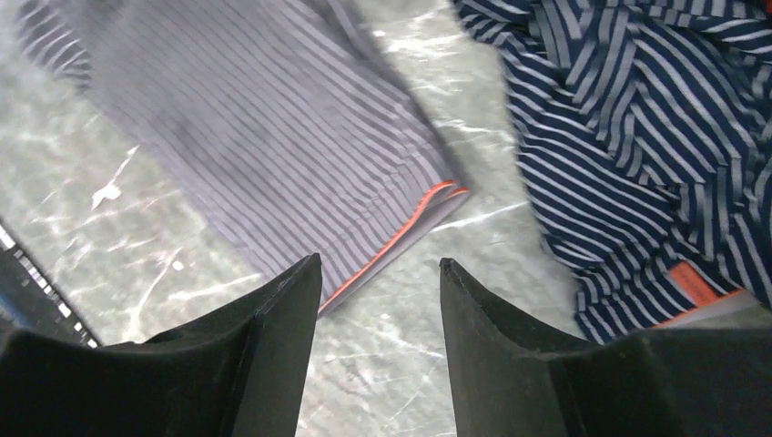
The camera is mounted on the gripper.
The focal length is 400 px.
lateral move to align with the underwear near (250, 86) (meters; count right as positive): -0.087
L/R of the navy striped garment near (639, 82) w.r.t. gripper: right
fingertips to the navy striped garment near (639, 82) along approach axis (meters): 0.079
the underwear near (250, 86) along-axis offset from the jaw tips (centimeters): 14.5
